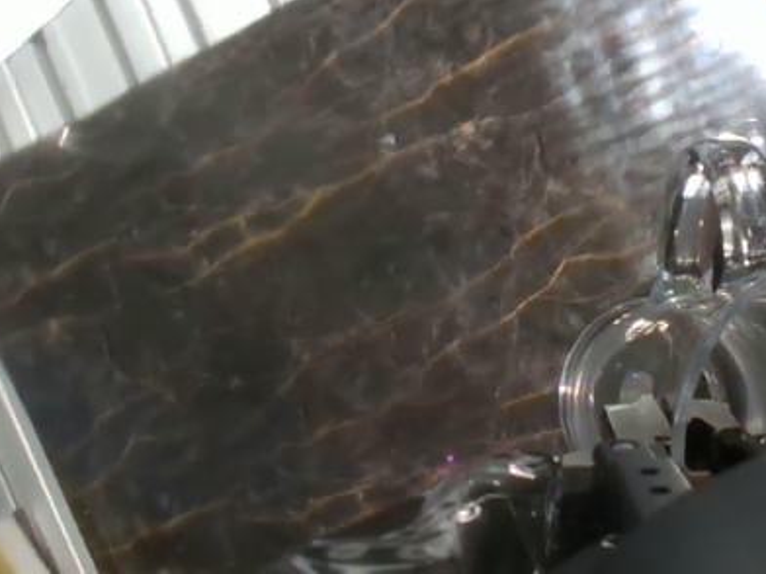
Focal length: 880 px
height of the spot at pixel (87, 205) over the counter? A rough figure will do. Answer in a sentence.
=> Relative to the counter, the height of the spot at pixel (87, 205) is 0mm.
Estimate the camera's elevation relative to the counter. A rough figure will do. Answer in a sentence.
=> The camera is 388mm above the counter.
